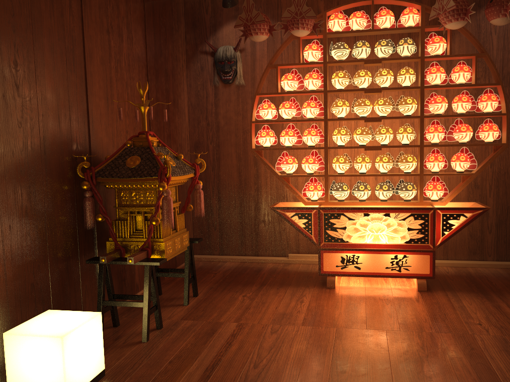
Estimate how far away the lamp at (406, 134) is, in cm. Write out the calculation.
Opposite edges: (399, 141), (413, 127)
Real size ≈ 15.1 cm
Size in the image = sqrt((413 - 399)^2 + (141 - 127)^2) = 20 px
Focal length ≈ 440 px
Depth = focal length * real size / size in the image = 440 * 15.1 / 20 = 332.2 cm
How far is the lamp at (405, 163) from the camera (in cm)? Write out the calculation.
Opposite edges: (397, 155), (414, 168)
Real size ≈ 16.7 cm
Size in the image = sqrt((414 - 397)^2 + (168 - 155)^2) = 21 px
Depth = focal length * real size / size in the image = 440 * 16.7 / 21 = 349.9 cm
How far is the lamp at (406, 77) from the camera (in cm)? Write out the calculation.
Opposite edges: (406, 66), (406, 86)
Real size ≈ 15.3 cm
Size in the image = 86 - 66 = 20 px
Depth = focal length * real size / size in the image = 440 * 15.3 / 20 = 336.6 cm
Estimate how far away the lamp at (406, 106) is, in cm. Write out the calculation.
Opposite edges: (395, 105), (417, 105)
Real size ≈ 17.2 cm
Size in the image = 417 - 395 = 22 px
Depth = focal length * real size / size in the image = 440 * 17.2 / 22 = 344.0 cm
